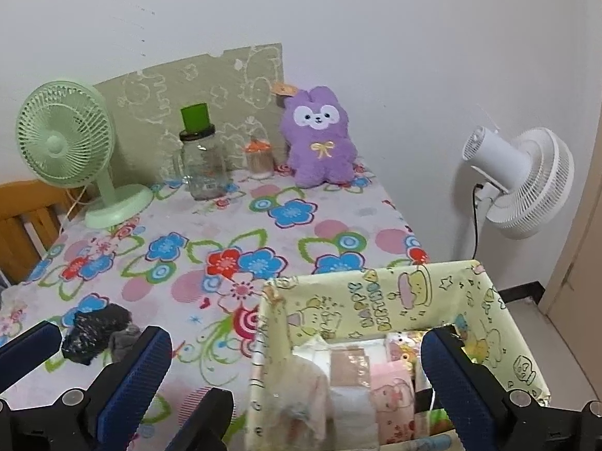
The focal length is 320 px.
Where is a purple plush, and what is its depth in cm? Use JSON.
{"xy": [313, 124], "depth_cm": 58.5}
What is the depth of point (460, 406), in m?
0.08
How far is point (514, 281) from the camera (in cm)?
106.9
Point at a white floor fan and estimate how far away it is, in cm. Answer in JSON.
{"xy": [529, 172], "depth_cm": 55.8}
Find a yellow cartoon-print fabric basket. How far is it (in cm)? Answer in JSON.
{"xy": [362, 303], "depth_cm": 26.8}
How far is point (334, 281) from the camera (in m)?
0.26
